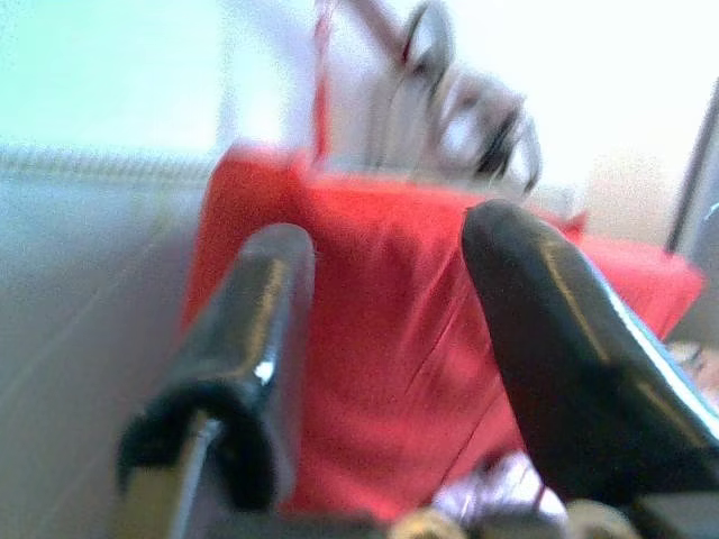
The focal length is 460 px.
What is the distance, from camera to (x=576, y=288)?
0.064 meters

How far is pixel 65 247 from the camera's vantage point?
1.125 feet

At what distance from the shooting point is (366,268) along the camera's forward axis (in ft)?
0.850

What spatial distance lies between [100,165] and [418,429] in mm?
326

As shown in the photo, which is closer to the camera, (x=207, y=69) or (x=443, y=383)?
(x=443, y=383)

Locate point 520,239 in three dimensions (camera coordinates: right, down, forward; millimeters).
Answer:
(28, -5, 75)

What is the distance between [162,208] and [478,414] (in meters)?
0.322

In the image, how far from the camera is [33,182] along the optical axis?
318 millimetres

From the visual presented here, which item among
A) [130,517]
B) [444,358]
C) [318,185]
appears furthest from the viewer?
[444,358]

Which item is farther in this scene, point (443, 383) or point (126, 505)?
point (443, 383)

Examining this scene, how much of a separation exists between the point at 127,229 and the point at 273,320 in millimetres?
358

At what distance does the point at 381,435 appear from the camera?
31.5cm

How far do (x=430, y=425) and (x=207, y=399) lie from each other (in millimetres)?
308

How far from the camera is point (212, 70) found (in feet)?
1.744

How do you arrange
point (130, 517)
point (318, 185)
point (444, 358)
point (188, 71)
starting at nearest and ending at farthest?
point (130, 517), point (318, 185), point (444, 358), point (188, 71)

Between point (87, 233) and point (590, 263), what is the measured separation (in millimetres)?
376

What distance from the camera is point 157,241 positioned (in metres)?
0.392

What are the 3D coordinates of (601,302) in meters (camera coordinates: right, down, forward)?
(0.034, 0.005, 0.062)

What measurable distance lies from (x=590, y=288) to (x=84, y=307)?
1.291 ft

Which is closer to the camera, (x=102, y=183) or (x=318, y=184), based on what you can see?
(x=318, y=184)

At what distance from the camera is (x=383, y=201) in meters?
0.269

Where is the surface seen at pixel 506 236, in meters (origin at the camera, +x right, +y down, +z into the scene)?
(0.027, -0.005, 0.079)

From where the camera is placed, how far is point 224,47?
534 mm
